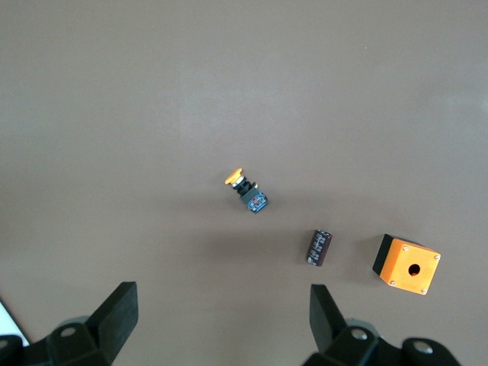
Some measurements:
Is the gripper currently to the right of the orange-capped button at x=245, y=191, so that it must move left? (yes/no)
No.
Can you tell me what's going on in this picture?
A few small electrical-looking parts lie spread out on a plain grey surface, with the black fingers of a gripper reaching in from the bottom.
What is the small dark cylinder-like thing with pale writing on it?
It looks like a capacitor.
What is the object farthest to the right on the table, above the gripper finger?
It's an orange and black box with a round hole in its front face.
Forward gap along the approach axis between gripper tips and the orange-capped button at x=245, y=191 (mm)?
I'd say 356 mm.
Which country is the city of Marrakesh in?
Marrakesh is in Morocco.
